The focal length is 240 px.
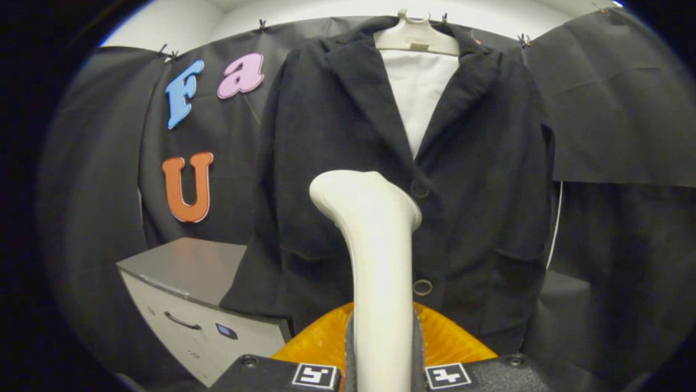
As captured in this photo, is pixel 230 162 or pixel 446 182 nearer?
pixel 446 182

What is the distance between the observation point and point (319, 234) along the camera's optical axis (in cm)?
26.0

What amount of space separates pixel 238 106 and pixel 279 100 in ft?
1.938

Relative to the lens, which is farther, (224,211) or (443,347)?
(224,211)

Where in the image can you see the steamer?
[376,294]

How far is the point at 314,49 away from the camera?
0.285m

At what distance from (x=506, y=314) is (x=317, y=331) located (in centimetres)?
27.4

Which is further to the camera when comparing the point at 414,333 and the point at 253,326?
the point at 253,326

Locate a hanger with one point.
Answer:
(416,37)

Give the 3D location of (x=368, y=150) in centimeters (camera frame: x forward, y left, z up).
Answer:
(25.5, -2.2, 5.8)

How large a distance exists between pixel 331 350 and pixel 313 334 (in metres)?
0.015

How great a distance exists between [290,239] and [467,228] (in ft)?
0.670

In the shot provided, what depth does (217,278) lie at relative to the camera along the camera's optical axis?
349 millimetres

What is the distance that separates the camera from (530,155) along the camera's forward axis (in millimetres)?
235

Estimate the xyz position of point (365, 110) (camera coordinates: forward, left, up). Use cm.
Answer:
(24.7, -1.6, 11.0)

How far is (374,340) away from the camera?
85 millimetres

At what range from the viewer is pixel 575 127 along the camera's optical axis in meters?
0.436

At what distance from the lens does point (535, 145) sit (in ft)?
0.767

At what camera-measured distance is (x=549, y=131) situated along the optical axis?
0.237m
